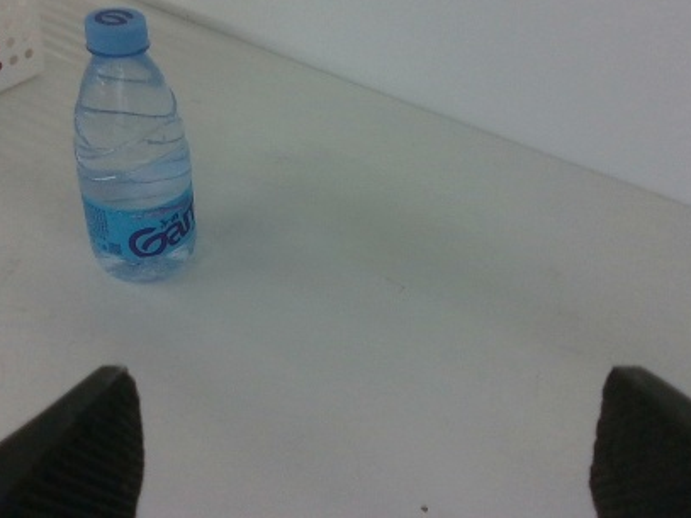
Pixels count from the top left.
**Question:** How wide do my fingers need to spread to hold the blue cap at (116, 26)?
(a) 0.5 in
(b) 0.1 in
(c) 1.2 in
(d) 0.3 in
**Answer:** (c) 1.2 in

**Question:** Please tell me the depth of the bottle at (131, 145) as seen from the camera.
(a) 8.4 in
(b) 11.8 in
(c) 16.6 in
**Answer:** (c) 16.6 in

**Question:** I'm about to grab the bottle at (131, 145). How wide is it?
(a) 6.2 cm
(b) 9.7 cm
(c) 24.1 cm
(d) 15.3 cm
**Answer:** (a) 6.2 cm

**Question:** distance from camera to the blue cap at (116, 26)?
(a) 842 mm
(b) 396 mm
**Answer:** (b) 396 mm

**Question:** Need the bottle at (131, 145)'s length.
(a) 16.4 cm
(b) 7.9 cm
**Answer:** (a) 16.4 cm

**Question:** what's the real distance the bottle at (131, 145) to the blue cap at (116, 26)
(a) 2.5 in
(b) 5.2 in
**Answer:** (a) 2.5 in

